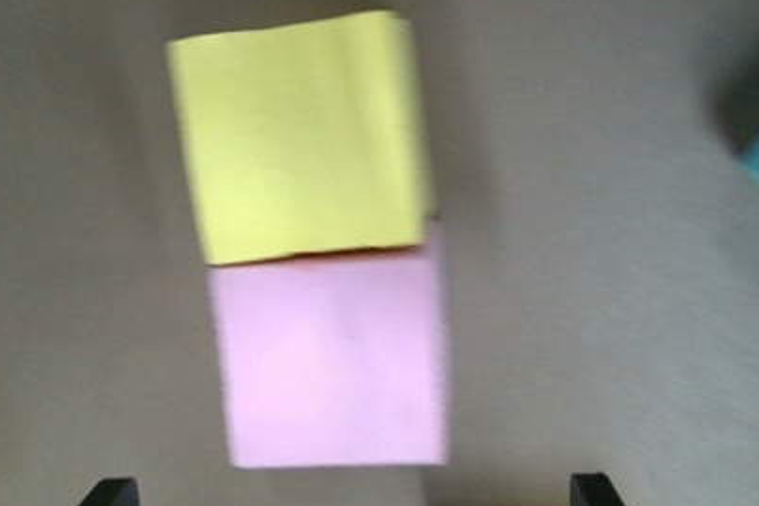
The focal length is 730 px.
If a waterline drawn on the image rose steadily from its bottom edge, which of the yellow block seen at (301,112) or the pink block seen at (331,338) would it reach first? the pink block
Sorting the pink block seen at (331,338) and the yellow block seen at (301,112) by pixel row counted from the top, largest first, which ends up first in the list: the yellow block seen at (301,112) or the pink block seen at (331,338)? the pink block
